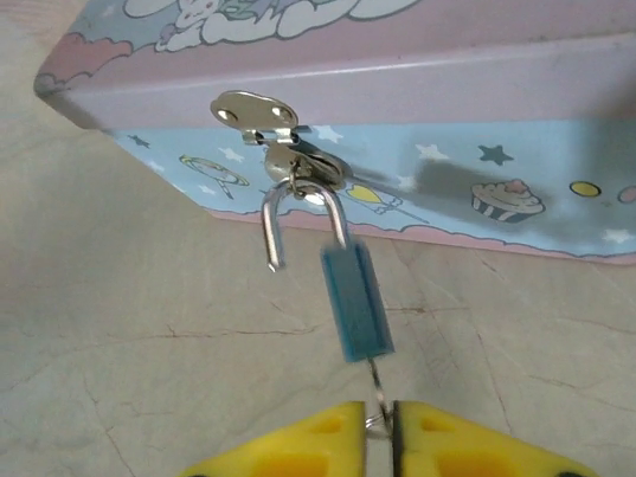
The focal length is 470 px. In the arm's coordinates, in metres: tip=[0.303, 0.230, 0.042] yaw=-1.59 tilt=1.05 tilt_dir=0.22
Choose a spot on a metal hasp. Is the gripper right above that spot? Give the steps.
Metal hasp: at (255, 113)
Going straight down, the gripper lands at: (429, 447)
Offset right in the picture ≈ -0.015 m
Offset up in the picture ≈ 0.062 m
Picture right, in the arm's axes = (cos(yaw), sin(yaw)) = (cos(-1.59), sin(-1.59)) = (-0.019, -1.000)
Picture up, in the arm's axes = (-sin(yaw), cos(yaw)) = (1.000, -0.019)
Move = offset right × picture right + offset up × picture up = -0.015 × (-0.019, -1.000) + 0.062 × (1.000, -0.019) = (0.062, 0.014) m
Goal = tip + move = (0.303, 0.230) + (0.062, 0.014) = (0.365, 0.244) m
Length of the move = √(0.062² + 0.014²) = 0.064 m
Lined up (within 0.02 m)? 0.064 ≥ 0.02, so no
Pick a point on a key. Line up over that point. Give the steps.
Key: at (376, 385)
Going straight down, the gripper lands at: (429, 447)
Offset right in the picture ≈ -0.012 m
Offset up in the picture ≈ 0.016 m
Picture right, in the arm's axes = (cos(yaw), sin(yaw)) = (cos(-1.59), sin(-1.59)) = (-0.019, -1.000)
Picture up, in the arm's axes = (-sin(yaw), cos(yaw)) = (1.000, -0.019)
Move = offset right × picture right + offset up × picture up = -0.012 × (-0.019, -1.000) + 0.016 × (1.000, -0.019) = (0.016, 0.012) m
Goal = tip + move = (0.303, 0.230) + (0.016, 0.012) = (0.319, 0.242) m
Length of the move = √(0.016² + 0.012²) = 0.02000 m
Already lined up (within 0.02 m)? 0.02000 ≥ 0.02, so no
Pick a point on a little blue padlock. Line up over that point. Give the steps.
Little blue padlock: at (357, 302)
Going straight down, the gripper lands at: (429, 447)
Offset right in the picture ≈ -0.001 m
Offset up in the picture ≈ 0.023 m
Picture right, in the arm's axes = (cos(yaw), sin(yaw)) = (cos(-1.59), sin(-1.59)) = (-0.019, -1.000)
Picture up, in the arm's axes = (-sin(yaw), cos(yaw)) = (1.000, -0.019)
Move = offset right × picture right + offset up × picture up = -0.001 × (-0.019, -1.000) + 0.023 × (1.000, -0.019) = (0.023, 0.001) m
Goal = tip + move = (0.303, 0.230) + (0.023, 0.001) = (0.326, 0.231) m
Length of the move = √(0.023² + 0.001²) = 0.023 m
Already lined up (within 0.02 m)? 0.023 ≥ 0.02, so no
